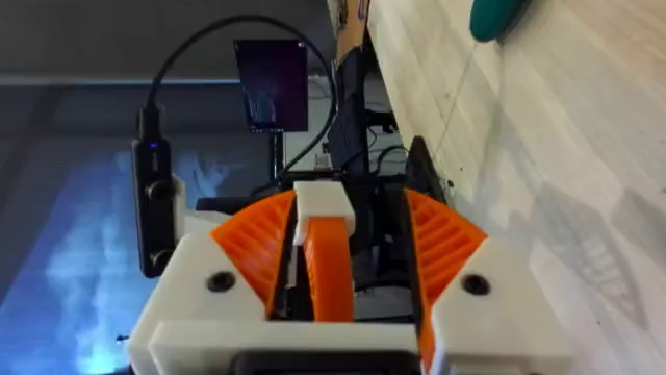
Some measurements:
Input: Kindly provide the distance between the point at x=444, y=130 and the dark-green vegetable located at x=501, y=16. I need it in cm. Just the number.
Output: 16.6
Input: Estimate depth: the dark-green vegetable located at x=501, y=16. I need it in cm. Just the number.
Output: 28.9
Input: how much farther is the point at x=444, y=130 compared to the point at x=633, y=224
I need it in cm. Just the number.
Output: 23.8
Input: Is the point at x=235, y=154 less than 500 cm out from the lens?
Output: yes
